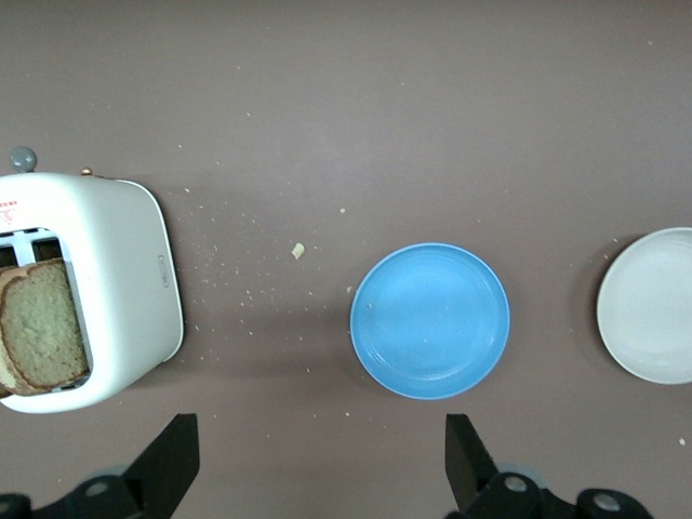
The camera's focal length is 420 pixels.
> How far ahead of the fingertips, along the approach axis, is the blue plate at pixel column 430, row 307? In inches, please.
Close to 14.7 inches.
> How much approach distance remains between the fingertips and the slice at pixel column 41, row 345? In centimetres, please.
Approx. 20.3 centimetres.
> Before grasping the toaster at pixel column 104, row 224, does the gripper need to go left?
Yes
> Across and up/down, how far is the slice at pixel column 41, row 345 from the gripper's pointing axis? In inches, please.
Go 10.4 inches to the left and 1.1 inches down.
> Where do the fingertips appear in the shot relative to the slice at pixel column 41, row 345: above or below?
In the shot, the fingertips are below the slice at pixel column 41, row 345.
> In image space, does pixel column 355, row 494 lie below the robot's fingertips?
Yes.
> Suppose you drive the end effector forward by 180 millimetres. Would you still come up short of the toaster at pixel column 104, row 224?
Yes
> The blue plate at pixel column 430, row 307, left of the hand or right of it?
The answer is right.
